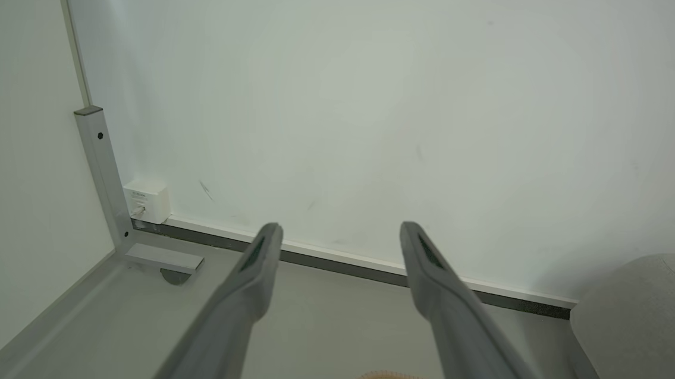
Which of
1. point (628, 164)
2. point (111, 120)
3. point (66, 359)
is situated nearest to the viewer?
point (66, 359)

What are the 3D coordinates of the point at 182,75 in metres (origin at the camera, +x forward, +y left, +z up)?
(0.592, 0.315, 0.232)

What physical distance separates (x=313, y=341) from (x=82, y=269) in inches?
19.15

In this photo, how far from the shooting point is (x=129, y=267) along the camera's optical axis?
0.677 meters

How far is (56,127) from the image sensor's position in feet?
1.479

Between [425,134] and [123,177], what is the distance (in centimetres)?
74.2

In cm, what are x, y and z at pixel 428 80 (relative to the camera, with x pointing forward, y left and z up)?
(54.3, -16.7, 20.0)

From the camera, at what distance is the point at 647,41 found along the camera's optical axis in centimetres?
46.8

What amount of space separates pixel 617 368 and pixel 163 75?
40.60 inches

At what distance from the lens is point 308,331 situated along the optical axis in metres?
0.617

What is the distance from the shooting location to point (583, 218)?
0.626 m

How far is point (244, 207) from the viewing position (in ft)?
2.367

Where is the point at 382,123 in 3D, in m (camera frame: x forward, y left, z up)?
(0.588, -0.090, 0.132)

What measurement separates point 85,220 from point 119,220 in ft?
0.214

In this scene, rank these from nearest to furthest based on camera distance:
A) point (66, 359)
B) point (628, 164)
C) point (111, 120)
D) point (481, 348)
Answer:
point (481, 348)
point (66, 359)
point (628, 164)
point (111, 120)

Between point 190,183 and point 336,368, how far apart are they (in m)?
0.544

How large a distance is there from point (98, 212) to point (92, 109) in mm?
203

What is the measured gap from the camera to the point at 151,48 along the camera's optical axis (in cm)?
57.5

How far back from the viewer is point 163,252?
2.108 ft

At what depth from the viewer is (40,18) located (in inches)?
15.62

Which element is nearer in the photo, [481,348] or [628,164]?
[481,348]

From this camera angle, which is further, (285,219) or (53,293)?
(285,219)
